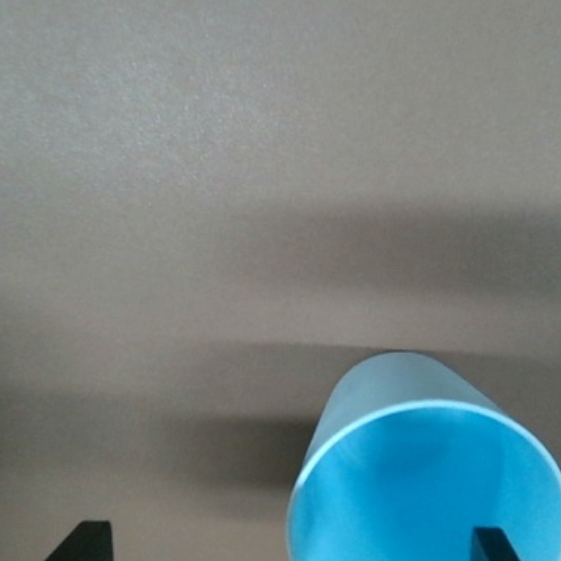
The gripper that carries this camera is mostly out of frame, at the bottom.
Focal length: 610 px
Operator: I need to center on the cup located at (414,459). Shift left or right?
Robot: right
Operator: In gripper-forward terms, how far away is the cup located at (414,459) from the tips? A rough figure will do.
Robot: around 0.08 m
